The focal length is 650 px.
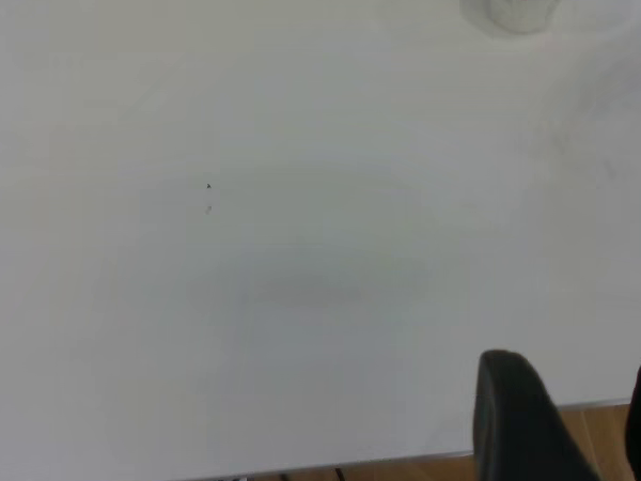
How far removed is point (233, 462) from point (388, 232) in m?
0.212

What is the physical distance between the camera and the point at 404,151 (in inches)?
22.31

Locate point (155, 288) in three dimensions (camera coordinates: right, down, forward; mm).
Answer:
(-130, 38, 519)

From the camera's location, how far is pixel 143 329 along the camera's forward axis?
19.84 inches

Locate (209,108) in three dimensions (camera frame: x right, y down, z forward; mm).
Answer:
(-100, -119, 595)

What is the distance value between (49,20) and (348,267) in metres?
0.393

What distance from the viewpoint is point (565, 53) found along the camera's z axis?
60.6cm

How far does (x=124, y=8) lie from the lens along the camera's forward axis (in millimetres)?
653

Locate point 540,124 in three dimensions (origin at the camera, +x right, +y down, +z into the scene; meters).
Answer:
(0.191, -0.101, 0.573)

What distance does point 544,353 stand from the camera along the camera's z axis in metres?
0.483

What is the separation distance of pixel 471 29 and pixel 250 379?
38.6cm

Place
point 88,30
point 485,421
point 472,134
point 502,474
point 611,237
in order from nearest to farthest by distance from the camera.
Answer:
1. point 502,474
2. point 485,421
3. point 611,237
4. point 472,134
5. point 88,30

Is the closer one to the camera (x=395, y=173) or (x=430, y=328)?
(x=430, y=328)

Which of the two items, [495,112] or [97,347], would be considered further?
[495,112]

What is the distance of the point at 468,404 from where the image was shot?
46.8 centimetres

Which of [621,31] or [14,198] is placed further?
[621,31]

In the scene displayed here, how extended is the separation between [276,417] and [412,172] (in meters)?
0.232

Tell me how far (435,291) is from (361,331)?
6.7 centimetres

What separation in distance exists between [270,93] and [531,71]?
0.781 feet

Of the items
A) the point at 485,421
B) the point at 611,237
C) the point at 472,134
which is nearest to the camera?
the point at 485,421

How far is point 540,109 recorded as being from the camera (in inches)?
22.83

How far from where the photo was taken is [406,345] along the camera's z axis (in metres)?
0.489

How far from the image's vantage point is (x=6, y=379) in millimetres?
491
